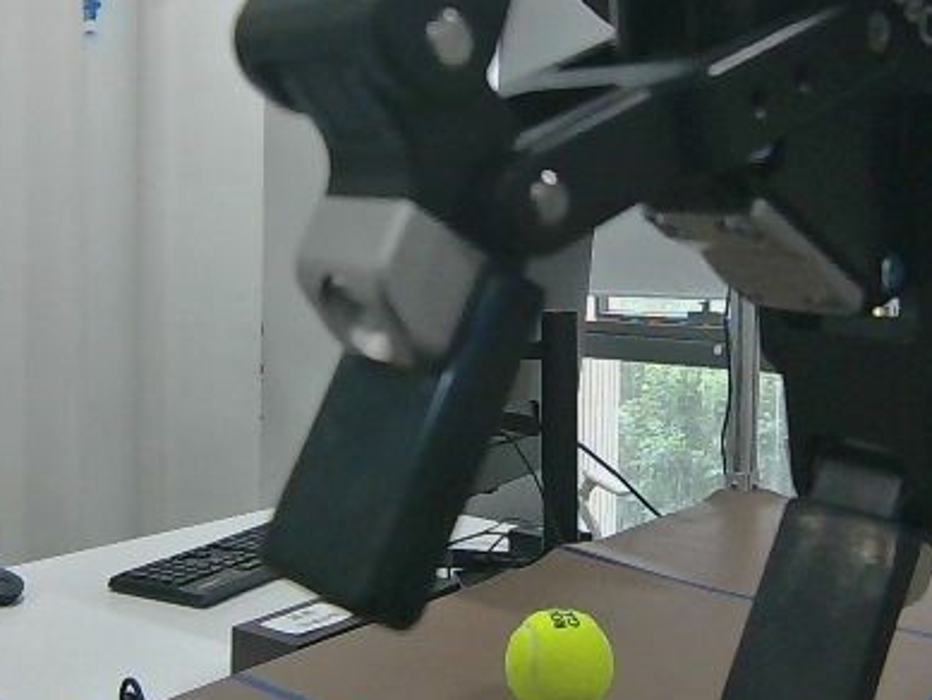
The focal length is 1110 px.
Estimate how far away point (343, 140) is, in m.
0.119
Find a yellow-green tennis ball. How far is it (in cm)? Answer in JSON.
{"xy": [559, 662], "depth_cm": 68.6}
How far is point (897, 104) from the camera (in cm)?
16.8
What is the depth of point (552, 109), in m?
0.138
